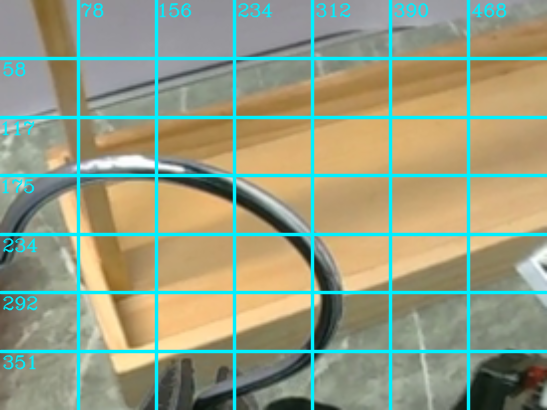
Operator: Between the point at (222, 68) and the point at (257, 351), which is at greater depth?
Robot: point at (222, 68)
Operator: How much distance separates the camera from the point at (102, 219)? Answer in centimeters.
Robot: 50.3
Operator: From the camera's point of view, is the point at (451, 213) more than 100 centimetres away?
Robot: No.
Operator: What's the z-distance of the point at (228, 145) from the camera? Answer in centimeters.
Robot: 67.9
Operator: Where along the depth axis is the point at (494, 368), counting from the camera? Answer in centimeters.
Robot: 30.9
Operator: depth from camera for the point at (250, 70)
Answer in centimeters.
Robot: 78.6
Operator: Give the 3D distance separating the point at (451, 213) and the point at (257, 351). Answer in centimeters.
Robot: 22.3
